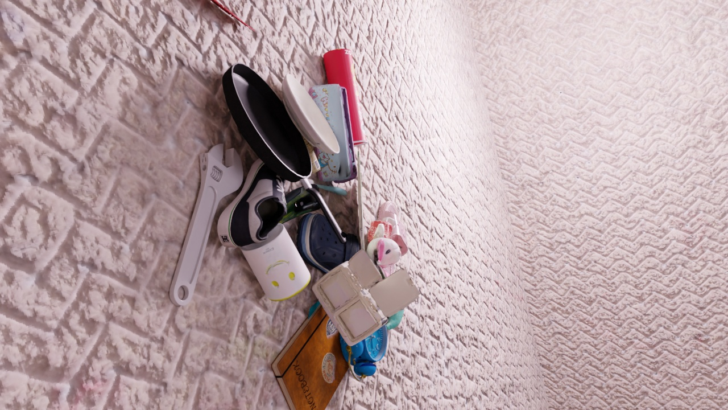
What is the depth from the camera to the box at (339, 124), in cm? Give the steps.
Edges: (327, 84), (338, 183)
True span across the line of sight ≈ 21.9 cm
Apparent span = sqrt((338 - 327)^2 + (183 - 84)^2) = 100 px
Focal length ≈ 520 px
Distance from the camera = focal length * true span / apparent span = 520 * 21.9 / 100 = 113.9 cm
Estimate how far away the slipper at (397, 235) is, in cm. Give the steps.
Edges: (390, 200), (393, 272)
True span across the line of sight ≈ 18.4 cm
Apparent span = sqrt((393 - 390)^2 + (272 - 200)^2) = 72 px
Distance from the camera = focal length * true span / apparent span = 520 * 18.4 / 72 = 132.9 cm
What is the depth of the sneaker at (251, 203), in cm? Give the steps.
Edges: (273, 171), (225, 246)
True span across the line of sight ≈ 14.9 cm
Apparent span = sqrt((273 - 225)^2 + (246 - 171)^2) = 89 px
Distance from the camera = focal length * true span / apparent span = 520 * 14.9 / 89 = 87.1 cm
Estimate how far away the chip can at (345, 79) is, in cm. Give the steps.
Edges: (337, 48), (354, 144)
True span across the line of sight ≈ 22.9 cm
Apparent span = sqrt((354 - 337)^2 + (144 - 48)^2) = 97 px
Distance from the camera = focal length * true span / apparent span = 520 * 22.9 / 97 = 122.8 cm
